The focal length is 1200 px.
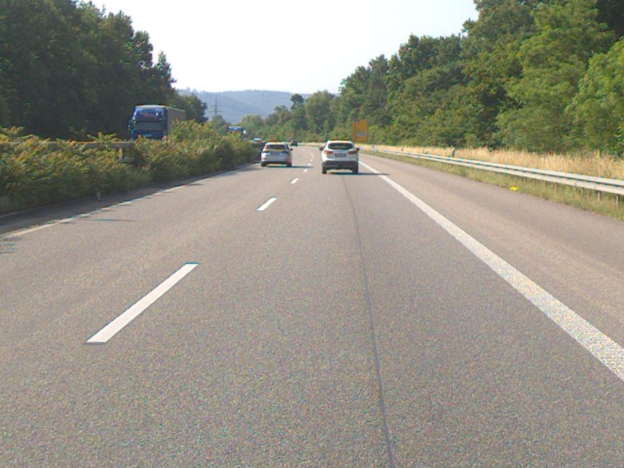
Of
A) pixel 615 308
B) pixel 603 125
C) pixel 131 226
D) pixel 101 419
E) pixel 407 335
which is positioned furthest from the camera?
pixel 603 125

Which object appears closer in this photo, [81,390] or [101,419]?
[101,419]

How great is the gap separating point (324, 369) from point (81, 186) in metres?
21.5

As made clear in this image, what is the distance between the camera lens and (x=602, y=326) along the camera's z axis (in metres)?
10.3

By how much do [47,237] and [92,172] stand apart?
11753mm

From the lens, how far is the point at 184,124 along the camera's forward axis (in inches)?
2221

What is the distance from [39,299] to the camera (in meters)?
12.0

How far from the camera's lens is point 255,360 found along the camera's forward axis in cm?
865

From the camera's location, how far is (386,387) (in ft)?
25.2

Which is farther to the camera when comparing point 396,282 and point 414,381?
point 396,282

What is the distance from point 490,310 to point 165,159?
104 feet

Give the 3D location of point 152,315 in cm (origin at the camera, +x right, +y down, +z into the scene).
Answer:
(-141, 68, 1079)

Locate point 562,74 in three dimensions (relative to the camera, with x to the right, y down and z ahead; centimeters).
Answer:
(1449, -882, 6870)

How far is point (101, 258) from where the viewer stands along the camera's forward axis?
52.4ft

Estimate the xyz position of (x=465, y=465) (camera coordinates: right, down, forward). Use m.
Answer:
(0.75, 1.08, 5.95)

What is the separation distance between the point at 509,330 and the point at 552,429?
3.55 m

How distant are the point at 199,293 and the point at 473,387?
5.09 m

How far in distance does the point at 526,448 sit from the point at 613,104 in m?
47.6

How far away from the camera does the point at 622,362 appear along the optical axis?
8.63 metres

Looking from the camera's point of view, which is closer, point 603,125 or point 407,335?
point 407,335

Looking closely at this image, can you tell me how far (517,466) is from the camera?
589 cm

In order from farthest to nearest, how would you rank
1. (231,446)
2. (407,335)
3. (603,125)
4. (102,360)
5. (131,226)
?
(603,125)
(131,226)
(407,335)
(102,360)
(231,446)

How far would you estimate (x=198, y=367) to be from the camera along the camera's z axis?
27.4ft
